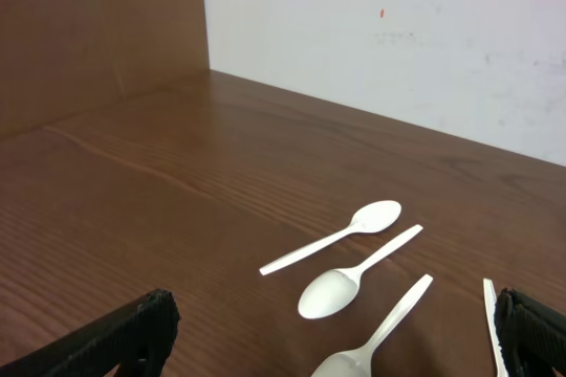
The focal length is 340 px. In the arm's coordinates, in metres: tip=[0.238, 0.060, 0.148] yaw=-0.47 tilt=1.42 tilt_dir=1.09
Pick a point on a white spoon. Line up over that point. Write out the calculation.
White spoon: at (354, 361)
Where the gripper would land: below the image
Error right in the image ≈ 0.038 m
Error up in the image ≈ 0.071 m
Image right, in the arm's axes = (cos(yaw), sin(yaw)) = (cos(-0.47), sin(-0.47)) = (0.892, -0.453)
Image up, in the arm's axes = (-sin(yaw), cos(yaw)) = (0.453, 0.892)
Move = error right × image right + error up × image up = 0.038 × (0.892, -0.453) + 0.071 × (0.453, 0.892) = (0.066, 0.046) m
Goal = tip + move = (0.238, 0.060) + (0.066, 0.046) = (0.304, 0.106) m
Distance to move = √(0.066² + 0.046²) = 0.080 m
Already lined up (within 0.02 m)? 0.080 ≥ 0.02, so no
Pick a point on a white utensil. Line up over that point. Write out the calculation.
White utensil: at (487, 287)
Where the gripper would land: below the image
Error right in the image ≈ 0.168 m
Error up in the image ≈ 0.151 m
Image right, in the arm's axes = (cos(yaw), sin(yaw)) = (cos(-0.47), sin(-0.47)) = (0.892, -0.453)
Image up, in the arm's axes = (-sin(yaw), cos(yaw)) = (0.453, 0.892)
Move = error right × image right + error up × image up = 0.168 × (0.892, -0.453) + 0.151 × (0.453, 0.892) = (0.218, 0.059) m
Goal = tip + move = (0.238, 0.060) + (0.218, 0.059) = (0.456, 0.119) m
Distance to move = √(0.218² + 0.059²) = 0.226 m
Already lined up (within 0.02 m)? 0.226 ≥ 0.02, so no
